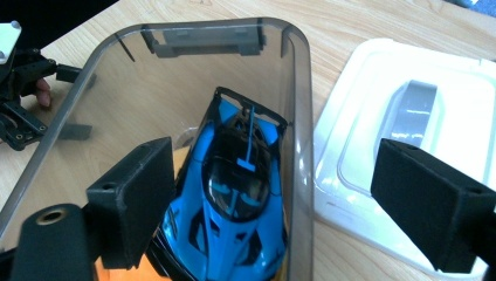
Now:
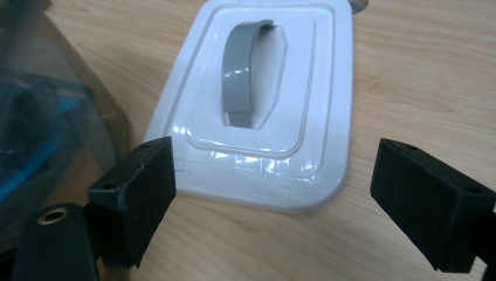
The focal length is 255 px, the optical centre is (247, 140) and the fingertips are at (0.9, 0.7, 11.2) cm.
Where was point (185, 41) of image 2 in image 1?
[339, 78]
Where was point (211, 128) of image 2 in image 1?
[361, 172]
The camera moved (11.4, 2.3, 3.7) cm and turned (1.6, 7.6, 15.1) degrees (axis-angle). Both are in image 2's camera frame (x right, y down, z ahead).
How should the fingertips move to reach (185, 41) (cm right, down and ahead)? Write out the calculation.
In image 1: (339, 78)
Lens distortion: small
With the camera's turn undone = (339, 78) rotated by (-1.6, -7.6, -15.1) degrees = (285, 71)
Disparity in x = 285 - 185 = 100 px
Pixels from centre = 285 - 247 = 38 px
Depth = (focal length * move right - pixels from centre * move ahead) / disparity = (255 * 11.4 - 38 * 3.7) / 100 = (2907 - 140.6) / 100 = 2766.4 / 100 = 27.7 cm
Right of the camera = (x - centre x) * depth / focal length = (185 - 247) * 27.7 / 255 = -6.7 cm
Down from the camera = (y - centre y) * depth / focal length = (41 - 140) * 27.7 / 255 = -10.8 cm
Offset = (right, down, depth) - fingertips = (-6.7, -10.8, 27.7) - (0.9, 0.7, 11.2) = (-7.6, -11.5, 16.5) cm
Between the fingers? no
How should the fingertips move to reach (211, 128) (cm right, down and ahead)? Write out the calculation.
In image 1: (361, 172)
Lens distortion: small
With the camera's turn undone = (361, 172) rotated by (-1.6, -7.6, -15.1) degrees = (328, 152)
Disparity in x = 328 - 211 = 117 px
Pixels from centre = 328 - 247 = 81 px
Depth = (focal length * move right - pixels from centre * move ahead) / disparity = (255 * 11.4 - 81 * 3.7) / 117 = (2907 - 299.7) / 117 = 2607.3 / 117 = 22.3 cm
Right of the camera = (x - centre x) * depth / focal length = (211 - 247) * 22.3 / 255 = -3.1 cm
Down from the camera = (y - centre y) * depth / focal length = (128 - 140) * 22.3 / 255 = -1.0 cm
Offset = (right, down, depth) - fingertips = (-3.1, -1.0, 22.3) - (0.9, 0.7, 11.2) = (-4.0, -1.7, 11.1) cm
Between the fingers? no
